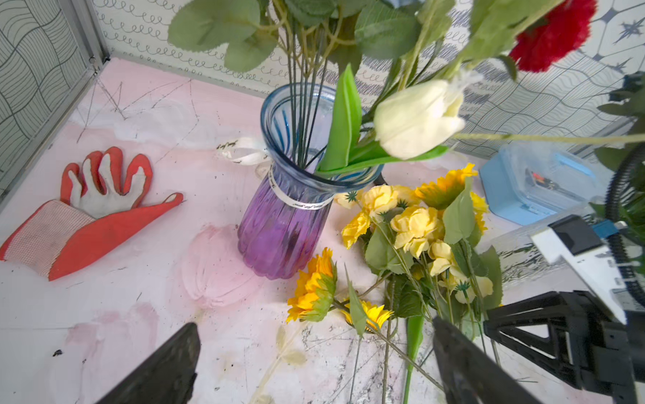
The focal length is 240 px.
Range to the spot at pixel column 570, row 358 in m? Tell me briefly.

Roughly 0.234 m from the viewpoint.

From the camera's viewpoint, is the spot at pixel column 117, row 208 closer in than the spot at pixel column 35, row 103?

yes

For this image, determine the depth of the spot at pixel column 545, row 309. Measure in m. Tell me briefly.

0.247 m or so.

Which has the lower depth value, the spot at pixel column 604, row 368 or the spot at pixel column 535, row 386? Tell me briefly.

The spot at pixel column 604, row 368, it seems.

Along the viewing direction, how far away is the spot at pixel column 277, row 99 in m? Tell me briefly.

The camera is 0.182 m from the spot at pixel column 277, row 99.

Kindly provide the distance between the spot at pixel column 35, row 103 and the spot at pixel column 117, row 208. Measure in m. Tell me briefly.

0.234 m

